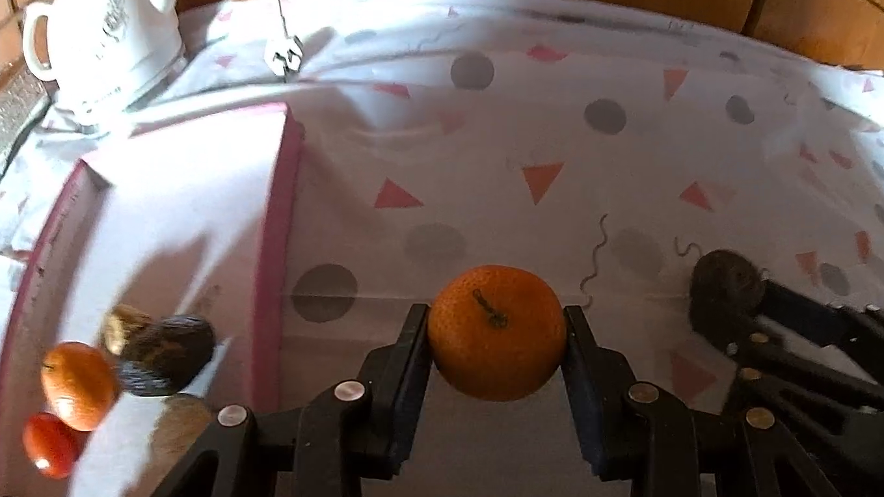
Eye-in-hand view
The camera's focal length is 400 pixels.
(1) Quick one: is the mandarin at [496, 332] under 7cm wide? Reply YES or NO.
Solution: YES
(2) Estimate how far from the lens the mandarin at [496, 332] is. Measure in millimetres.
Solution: around 96mm
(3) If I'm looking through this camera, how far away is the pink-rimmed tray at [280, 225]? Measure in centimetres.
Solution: around 16.9cm
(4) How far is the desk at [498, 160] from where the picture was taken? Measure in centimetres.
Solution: around 23.8cm
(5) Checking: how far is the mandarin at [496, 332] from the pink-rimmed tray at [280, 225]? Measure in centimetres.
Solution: around 12.6cm
